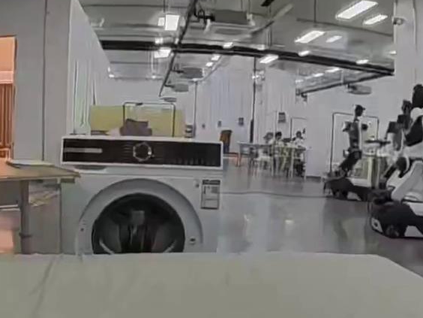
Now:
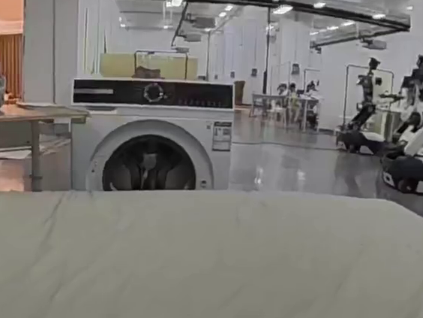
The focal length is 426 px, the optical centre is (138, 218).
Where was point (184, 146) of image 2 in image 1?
[173, 204]
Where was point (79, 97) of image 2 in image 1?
[68, 155]
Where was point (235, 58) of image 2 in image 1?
[221, 107]
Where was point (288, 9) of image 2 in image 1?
[273, 58]
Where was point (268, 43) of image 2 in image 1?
[254, 91]
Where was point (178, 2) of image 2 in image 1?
[166, 53]
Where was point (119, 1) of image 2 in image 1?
[108, 52]
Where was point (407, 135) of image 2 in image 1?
[394, 180]
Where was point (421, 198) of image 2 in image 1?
[409, 243]
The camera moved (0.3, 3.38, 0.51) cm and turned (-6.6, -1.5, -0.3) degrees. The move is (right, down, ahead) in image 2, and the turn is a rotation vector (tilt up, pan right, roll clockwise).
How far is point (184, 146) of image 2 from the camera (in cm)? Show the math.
In image 1: (173, 204)
Lens distortion: small
Without the rotation = (173, 204) rotated by (6.6, 1.5, 0.3) degrees = (185, 155)
Parallax in y = 155 - 146 = 9 px, too small to triangulate
Estimated depth ≈ 152.3 cm
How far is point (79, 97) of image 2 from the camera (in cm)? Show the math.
In image 1: (68, 155)
Lens distortion: small
Without the rotation = (68, 155) rotated by (6.6, 1.5, 0.3) degrees = (78, 104)
Parallax in y = 104 - 97 = 7 px, too small to triangulate
Estimated depth ≈ 147.7 cm
